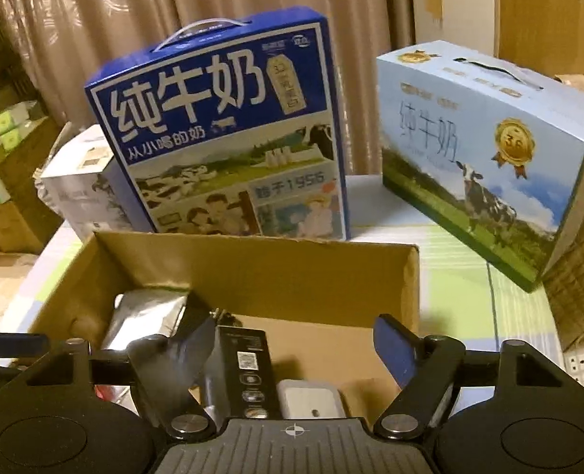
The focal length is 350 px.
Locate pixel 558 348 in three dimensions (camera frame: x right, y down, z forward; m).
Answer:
(0.281, 0.118, 0.287)

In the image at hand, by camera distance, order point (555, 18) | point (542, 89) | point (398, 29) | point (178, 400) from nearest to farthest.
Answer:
point (178, 400) → point (542, 89) → point (555, 18) → point (398, 29)

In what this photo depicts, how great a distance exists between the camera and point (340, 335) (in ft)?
1.18

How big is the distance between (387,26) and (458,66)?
861 millimetres

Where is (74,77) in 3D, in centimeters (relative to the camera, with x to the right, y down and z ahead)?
(-102.3, -74.7, 133.0)

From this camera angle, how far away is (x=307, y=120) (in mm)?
331

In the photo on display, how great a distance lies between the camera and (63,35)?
46.48 inches

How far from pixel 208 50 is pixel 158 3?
44.78 inches

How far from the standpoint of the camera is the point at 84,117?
1470 millimetres

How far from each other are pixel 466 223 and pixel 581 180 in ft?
0.55

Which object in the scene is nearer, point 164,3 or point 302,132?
point 302,132

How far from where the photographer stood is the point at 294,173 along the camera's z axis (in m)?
0.37

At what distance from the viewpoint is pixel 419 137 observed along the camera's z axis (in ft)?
1.30

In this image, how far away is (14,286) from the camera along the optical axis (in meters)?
0.92

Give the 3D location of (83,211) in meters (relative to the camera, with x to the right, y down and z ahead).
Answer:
(-0.268, -0.032, 0.404)

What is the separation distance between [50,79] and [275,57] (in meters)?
1.73

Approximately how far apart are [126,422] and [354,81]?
4.319 ft

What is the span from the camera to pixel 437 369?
0.07m

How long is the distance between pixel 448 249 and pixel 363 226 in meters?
0.12

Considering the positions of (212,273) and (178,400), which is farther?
(212,273)

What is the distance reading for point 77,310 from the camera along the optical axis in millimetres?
324

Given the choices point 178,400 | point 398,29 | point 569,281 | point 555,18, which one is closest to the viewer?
point 178,400
